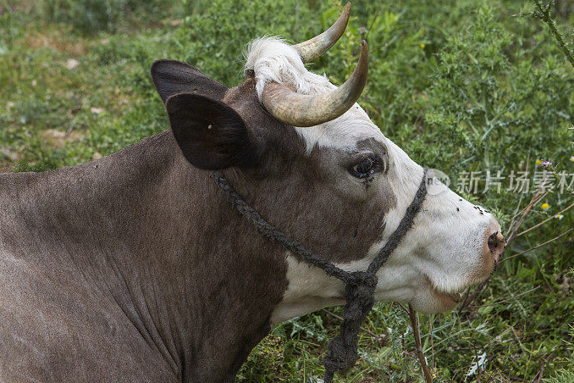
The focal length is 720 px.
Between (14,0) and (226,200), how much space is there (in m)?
6.71

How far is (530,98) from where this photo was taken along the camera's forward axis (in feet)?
15.7

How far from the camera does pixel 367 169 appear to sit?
284 cm

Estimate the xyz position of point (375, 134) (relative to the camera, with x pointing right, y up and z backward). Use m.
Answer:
(0.35, 0.23, -2.88)

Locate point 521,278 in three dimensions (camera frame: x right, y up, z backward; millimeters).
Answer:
(1381, -512, -4279)

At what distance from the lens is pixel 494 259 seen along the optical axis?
9.77ft

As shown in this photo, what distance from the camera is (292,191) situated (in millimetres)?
2843

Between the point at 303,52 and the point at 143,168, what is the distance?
879 millimetres

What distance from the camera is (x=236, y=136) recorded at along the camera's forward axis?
264cm

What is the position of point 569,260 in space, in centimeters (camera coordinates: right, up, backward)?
(173, -42, -444)

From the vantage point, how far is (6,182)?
303 centimetres

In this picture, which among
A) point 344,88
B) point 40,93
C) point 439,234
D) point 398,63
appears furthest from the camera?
point 40,93

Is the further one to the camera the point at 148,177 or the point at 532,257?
the point at 532,257

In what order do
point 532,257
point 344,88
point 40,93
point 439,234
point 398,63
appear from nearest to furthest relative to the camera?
point 344,88
point 439,234
point 532,257
point 398,63
point 40,93

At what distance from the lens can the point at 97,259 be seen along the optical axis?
2977 millimetres

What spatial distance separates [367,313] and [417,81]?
10.2 feet

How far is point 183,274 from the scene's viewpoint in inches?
116

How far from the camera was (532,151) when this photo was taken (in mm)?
4655

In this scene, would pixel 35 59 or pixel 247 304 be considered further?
pixel 35 59

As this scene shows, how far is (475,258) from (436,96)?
213 centimetres

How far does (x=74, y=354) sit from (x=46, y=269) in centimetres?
38

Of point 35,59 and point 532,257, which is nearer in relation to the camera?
point 532,257

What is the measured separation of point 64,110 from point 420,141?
369cm
